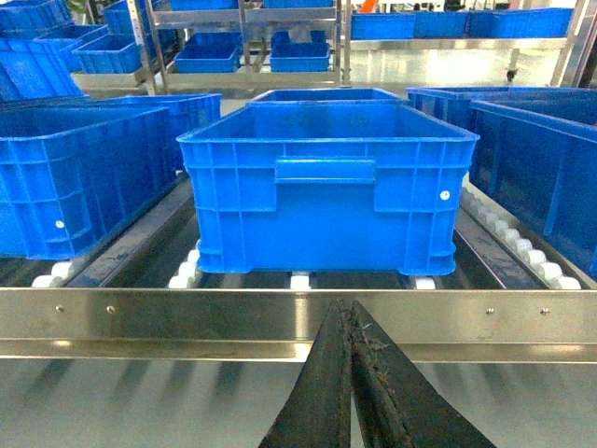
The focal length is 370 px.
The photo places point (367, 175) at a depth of 38.2cm.
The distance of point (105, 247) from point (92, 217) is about 5.5cm.
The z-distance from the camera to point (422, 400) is 6.5cm.
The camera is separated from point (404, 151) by 38.1cm.
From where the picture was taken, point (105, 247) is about 56.0cm away.
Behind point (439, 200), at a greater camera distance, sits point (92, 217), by 12.0cm.
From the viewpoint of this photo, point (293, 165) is 38.2cm away.
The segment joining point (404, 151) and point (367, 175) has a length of 4.5cm.
